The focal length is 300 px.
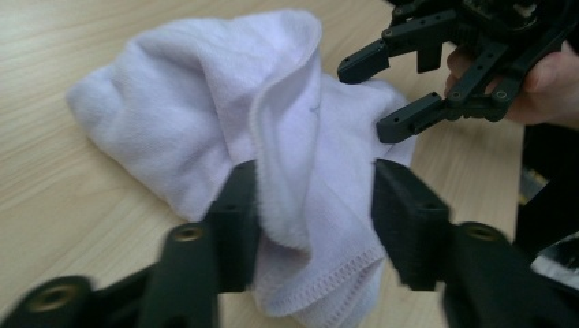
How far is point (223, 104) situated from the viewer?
13.0 centimetres

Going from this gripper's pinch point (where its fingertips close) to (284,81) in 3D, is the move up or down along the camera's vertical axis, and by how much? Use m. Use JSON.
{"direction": "up", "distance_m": 0.044}

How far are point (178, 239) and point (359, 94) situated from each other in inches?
6.48

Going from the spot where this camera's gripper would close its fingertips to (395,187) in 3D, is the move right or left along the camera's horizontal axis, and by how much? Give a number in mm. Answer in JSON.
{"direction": "right", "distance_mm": 19}

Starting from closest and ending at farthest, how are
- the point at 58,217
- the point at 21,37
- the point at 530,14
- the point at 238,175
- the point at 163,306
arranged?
the point at 163,306 < the point at 238,175 < the point at 58,217 < the point at 530,14 < the point at 21,37

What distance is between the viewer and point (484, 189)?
262mm

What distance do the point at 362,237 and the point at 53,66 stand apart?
221mm

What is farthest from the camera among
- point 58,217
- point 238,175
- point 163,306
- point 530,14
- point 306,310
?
point 530,14

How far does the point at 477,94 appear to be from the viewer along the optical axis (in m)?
0.18

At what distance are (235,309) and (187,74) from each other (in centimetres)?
12.1

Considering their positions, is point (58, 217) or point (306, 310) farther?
point (58, 217)

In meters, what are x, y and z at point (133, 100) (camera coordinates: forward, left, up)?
(0.145, 0.076, 0.031)

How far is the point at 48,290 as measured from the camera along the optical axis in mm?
54

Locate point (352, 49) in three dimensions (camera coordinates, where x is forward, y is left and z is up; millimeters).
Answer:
(324, -71, 125)

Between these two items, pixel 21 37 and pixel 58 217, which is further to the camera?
pixel 21 37

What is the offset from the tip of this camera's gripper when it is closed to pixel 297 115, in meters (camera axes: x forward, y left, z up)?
(0.019, 0.007, 0.028)

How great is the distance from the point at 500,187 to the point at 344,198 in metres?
0.22

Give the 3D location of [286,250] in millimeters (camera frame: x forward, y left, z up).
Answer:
(96, 1, -28)

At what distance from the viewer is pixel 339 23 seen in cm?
34.7

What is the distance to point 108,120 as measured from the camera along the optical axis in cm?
15.4

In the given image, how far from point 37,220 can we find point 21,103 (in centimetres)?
7.9

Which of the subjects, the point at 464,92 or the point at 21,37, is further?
the point at 21,37

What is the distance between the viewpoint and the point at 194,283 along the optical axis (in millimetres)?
54

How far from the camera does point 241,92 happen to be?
0.418ft

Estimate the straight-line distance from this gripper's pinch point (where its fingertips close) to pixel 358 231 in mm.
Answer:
27

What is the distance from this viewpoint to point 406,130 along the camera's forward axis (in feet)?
0.60

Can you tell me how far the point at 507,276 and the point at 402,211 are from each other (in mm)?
26
